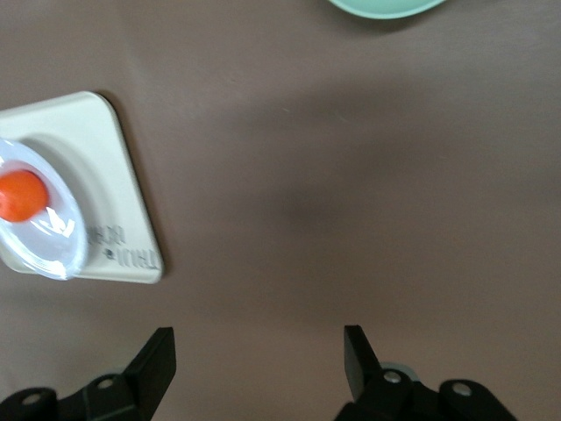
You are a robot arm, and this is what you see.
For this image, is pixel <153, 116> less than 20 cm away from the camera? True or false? False.
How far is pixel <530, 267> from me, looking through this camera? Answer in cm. About 30.0 cm.
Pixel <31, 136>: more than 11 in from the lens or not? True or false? True.
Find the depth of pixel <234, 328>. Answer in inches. About 18.7 in.
